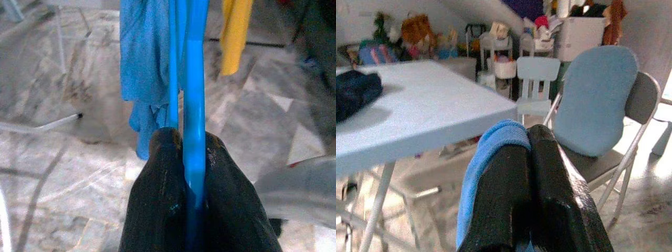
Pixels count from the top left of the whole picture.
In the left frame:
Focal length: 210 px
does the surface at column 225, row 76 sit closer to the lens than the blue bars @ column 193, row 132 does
no
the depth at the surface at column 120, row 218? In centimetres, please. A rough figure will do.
74 centimetres
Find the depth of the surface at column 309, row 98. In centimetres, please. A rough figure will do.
109 centimetres
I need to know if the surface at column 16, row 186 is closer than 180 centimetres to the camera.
yes
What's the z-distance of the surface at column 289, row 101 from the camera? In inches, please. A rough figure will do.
42 inches
